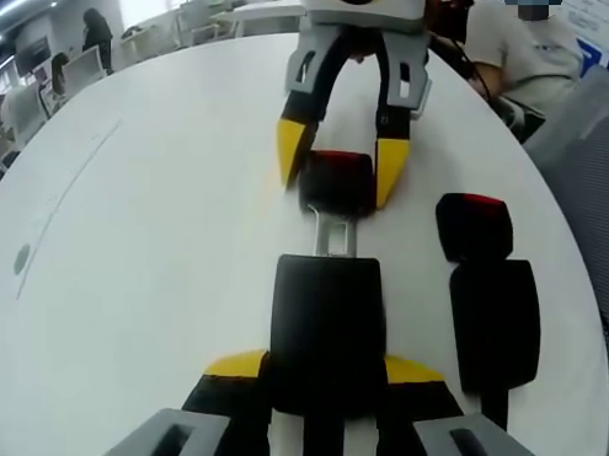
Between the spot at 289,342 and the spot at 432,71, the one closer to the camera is the spot at 289,342.
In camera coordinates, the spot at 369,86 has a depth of 31cm.
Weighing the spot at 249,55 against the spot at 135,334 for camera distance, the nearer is the spot at 135,334.
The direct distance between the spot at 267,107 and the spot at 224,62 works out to 25cm.
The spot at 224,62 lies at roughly 41cm from the camera.
